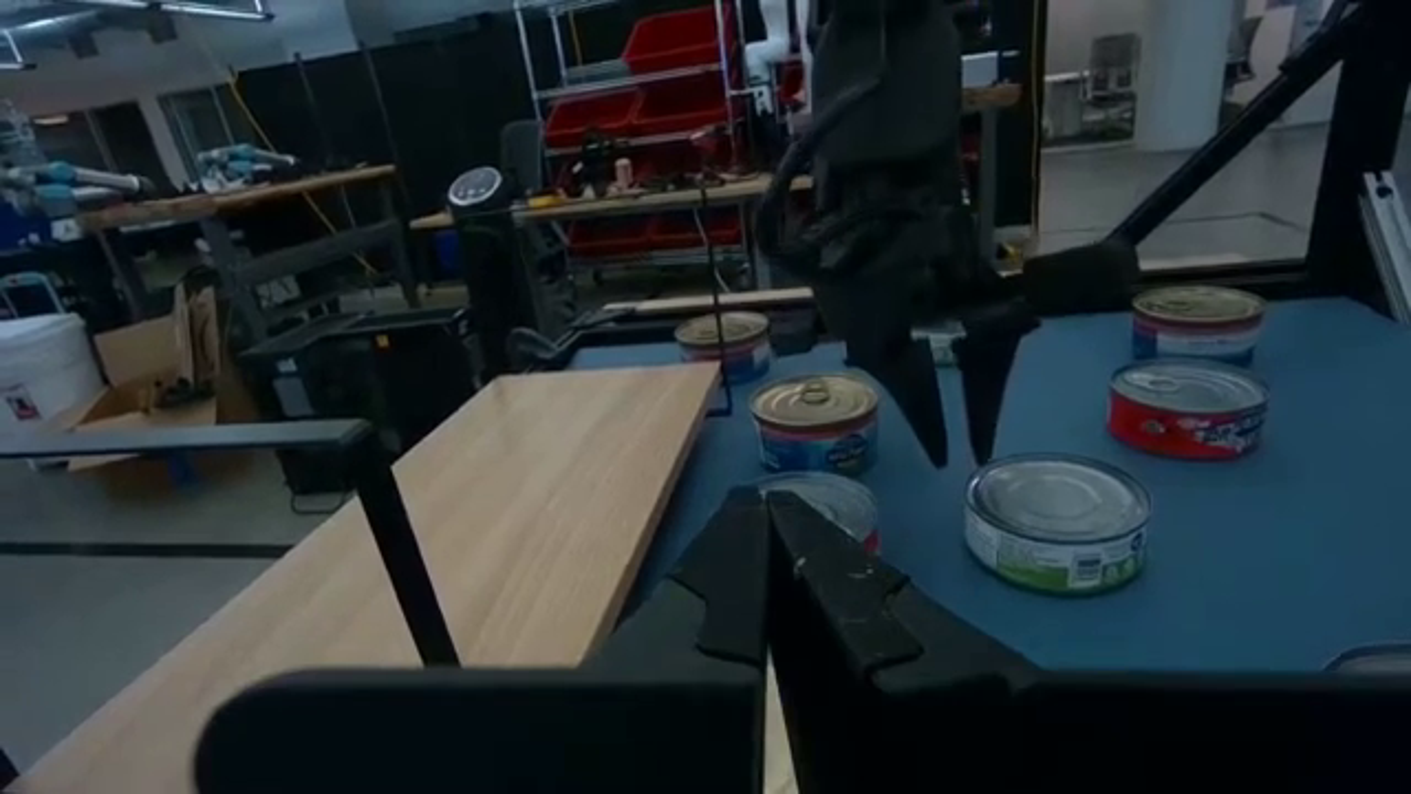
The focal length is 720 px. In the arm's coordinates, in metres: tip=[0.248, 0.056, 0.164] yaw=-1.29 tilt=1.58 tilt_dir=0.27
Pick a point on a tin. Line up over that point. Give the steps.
Tin: at (1187, 406)
Where the gripper would land: below the picture
Offset right in the picture ≈ 0.255 m
Offset up in the picture ≈ 0.294 m
Picture right, in the arm's axes = (cos(yaw), sin(yaw)) = (cos(-1.29), sin(-1.29)) = (0.277, -0.961)
Picture up, in the arm's axes = (-sin(yaw), cos(yaw)) = (0.961, 0.277)
Move = offset right · picture right + offset up · picture up = 0.255 · (0.277, -0.961) + 0.294 · (0.961, 0.277) = (0.353, -0.164) m
New position = tip + move = (0.248, 0.056) + (0.353, -0.164) = (0.601, -0.108) m
Distance to move = √(0.353² + (-0.164)²) = 0.389 m
Lined up before moving (within 0.02 m)? 0.389 ≥ 0.02, so no
